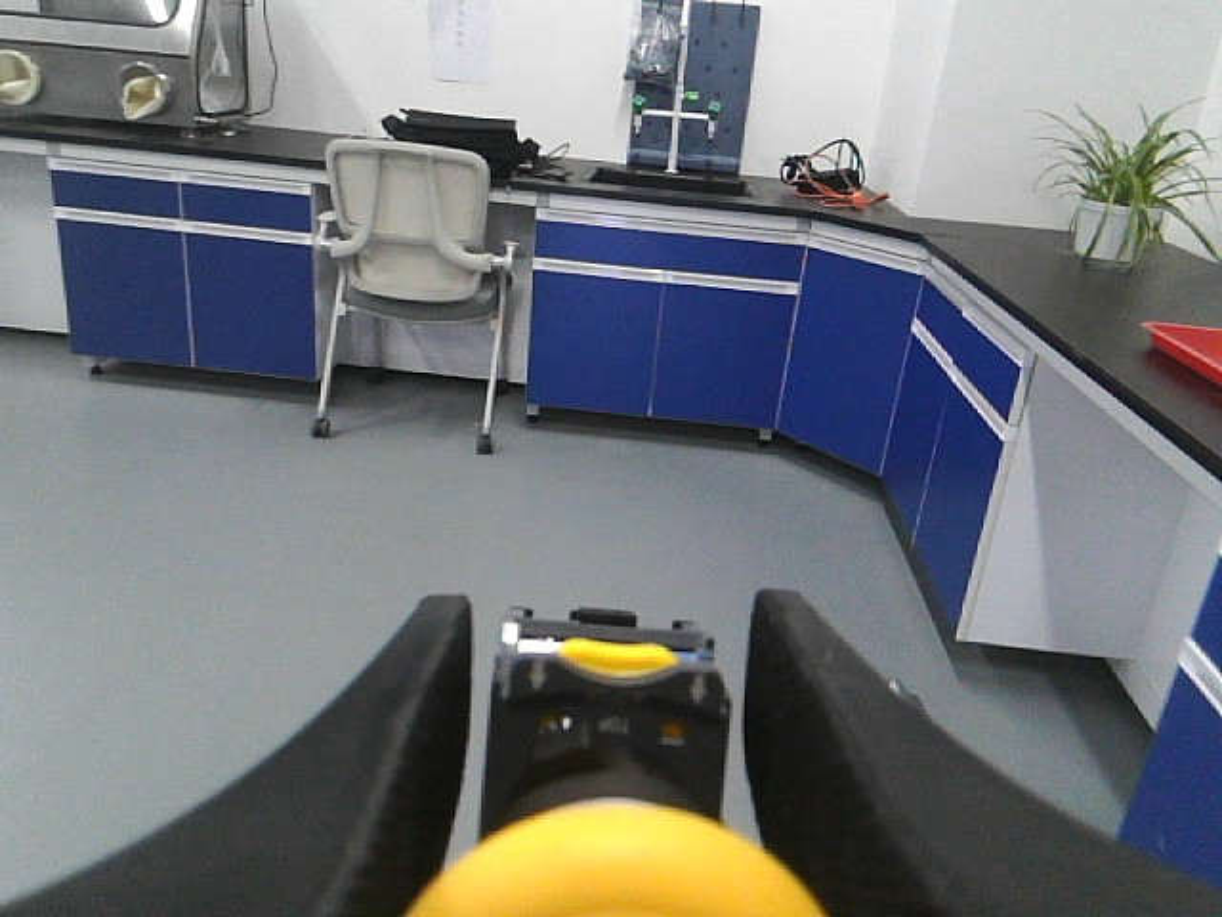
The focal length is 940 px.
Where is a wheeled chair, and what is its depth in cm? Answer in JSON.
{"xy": [407, 211], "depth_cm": 258.7}
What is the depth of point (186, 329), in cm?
298.4
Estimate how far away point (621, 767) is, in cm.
10.6
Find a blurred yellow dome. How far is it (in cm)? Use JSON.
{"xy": [611, 870], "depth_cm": 7.5}
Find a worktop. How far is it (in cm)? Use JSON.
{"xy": [1070, 287], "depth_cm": 192.1}
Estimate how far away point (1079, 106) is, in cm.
256.8
